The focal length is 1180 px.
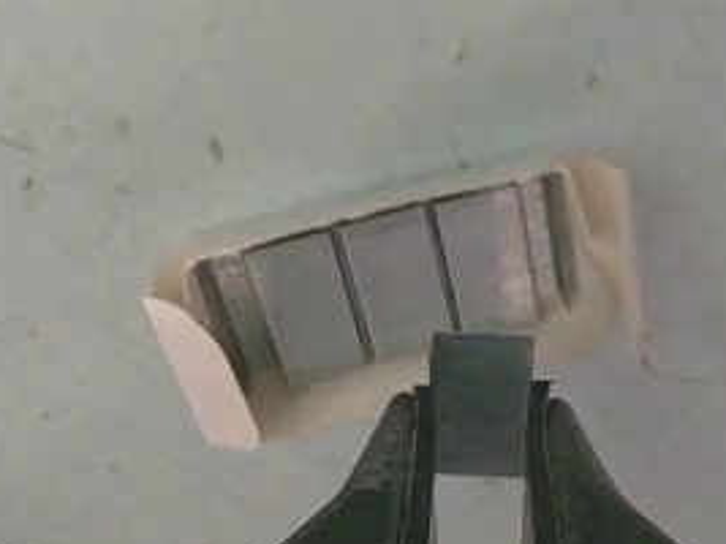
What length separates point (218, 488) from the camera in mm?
203

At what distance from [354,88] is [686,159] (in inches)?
2.07

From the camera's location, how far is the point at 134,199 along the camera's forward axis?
167 millimetres

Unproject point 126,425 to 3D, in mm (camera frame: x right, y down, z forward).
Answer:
(-37, 24, 192)

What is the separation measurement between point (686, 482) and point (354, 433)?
0.221ft

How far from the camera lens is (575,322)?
18.7cm

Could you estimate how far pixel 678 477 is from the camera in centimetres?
21.8

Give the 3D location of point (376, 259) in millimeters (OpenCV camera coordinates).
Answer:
(3, -2, 170)

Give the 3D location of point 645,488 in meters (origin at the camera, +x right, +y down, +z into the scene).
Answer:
(0.054, 0.041, 0.219)

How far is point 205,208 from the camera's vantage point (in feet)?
0.555

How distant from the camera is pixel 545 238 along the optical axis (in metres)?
0.176

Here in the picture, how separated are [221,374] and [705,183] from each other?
0.258ft

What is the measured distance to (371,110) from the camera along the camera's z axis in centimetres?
16.3

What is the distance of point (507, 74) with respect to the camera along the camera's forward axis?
16.2 centimetres

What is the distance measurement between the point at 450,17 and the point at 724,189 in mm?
54

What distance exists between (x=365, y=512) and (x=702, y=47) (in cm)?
9.5

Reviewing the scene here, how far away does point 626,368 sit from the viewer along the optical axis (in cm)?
19.8
